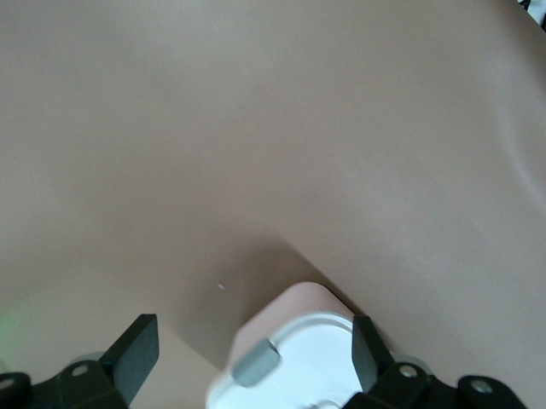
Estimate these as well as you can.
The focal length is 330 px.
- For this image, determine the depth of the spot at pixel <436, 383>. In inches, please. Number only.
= 4.1
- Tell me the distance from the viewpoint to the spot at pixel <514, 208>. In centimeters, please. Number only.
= 51.6
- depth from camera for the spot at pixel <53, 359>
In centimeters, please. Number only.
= 57.7
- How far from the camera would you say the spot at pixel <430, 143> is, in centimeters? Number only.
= 48.6
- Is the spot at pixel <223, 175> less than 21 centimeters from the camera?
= No.
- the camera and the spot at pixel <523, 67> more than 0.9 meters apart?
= No.
